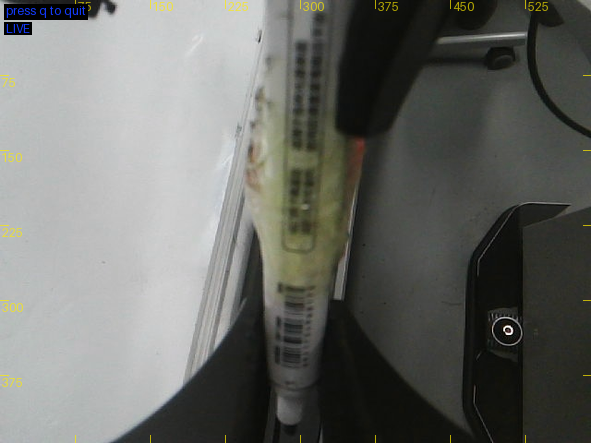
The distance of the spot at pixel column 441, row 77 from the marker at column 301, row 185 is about 121 cm.
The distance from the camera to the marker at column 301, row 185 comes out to 7 cm.
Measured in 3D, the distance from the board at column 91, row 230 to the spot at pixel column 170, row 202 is 4 cm.
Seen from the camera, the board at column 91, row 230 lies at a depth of 22 cm.
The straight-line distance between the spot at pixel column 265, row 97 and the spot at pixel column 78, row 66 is 21 cm.
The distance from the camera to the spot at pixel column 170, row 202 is 24 cm.
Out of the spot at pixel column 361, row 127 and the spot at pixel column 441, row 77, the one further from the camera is the spot at pixel column 441, row 77.
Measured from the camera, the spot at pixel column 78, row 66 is 24 cm away.
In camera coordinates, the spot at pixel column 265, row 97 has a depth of 7 cm.
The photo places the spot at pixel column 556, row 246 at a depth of 73 cm.
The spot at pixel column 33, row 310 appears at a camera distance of 21 cm.
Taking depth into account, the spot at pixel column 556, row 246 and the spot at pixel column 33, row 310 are 74 cm apart.
